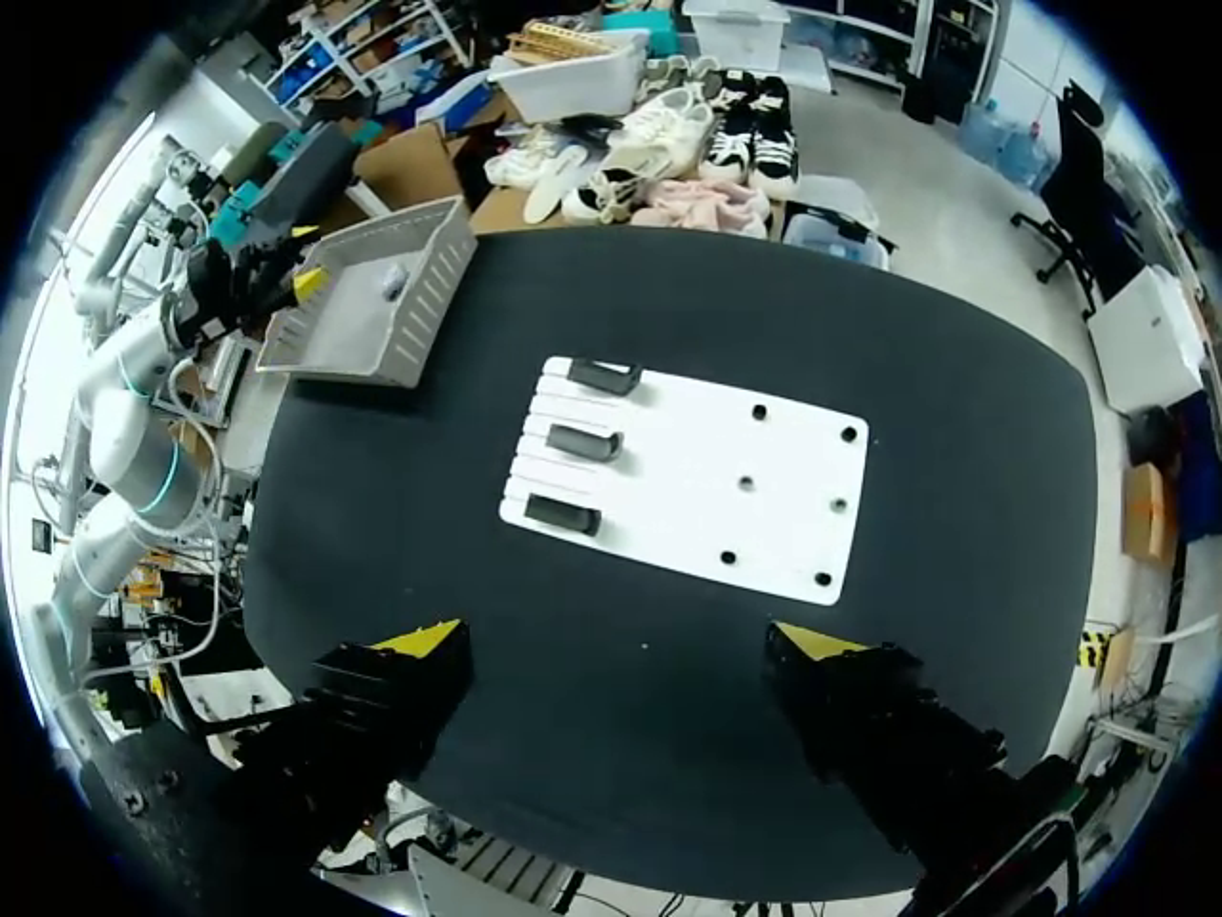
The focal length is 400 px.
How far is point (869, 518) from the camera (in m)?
0.291
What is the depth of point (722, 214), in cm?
55.9
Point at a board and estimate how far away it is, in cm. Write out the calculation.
Location: (688, 478)
Edge pixels: (665, 568), (712, 383)
Apparent span = √((712 - 665)² + (568 - 383)²) = 191 px
True span ≈ 16.0 cm
Distance from the camera = focal length · true span / apparent span = 400 · 16.0 / 191 = 33.5 cm
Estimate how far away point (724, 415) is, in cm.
32.5
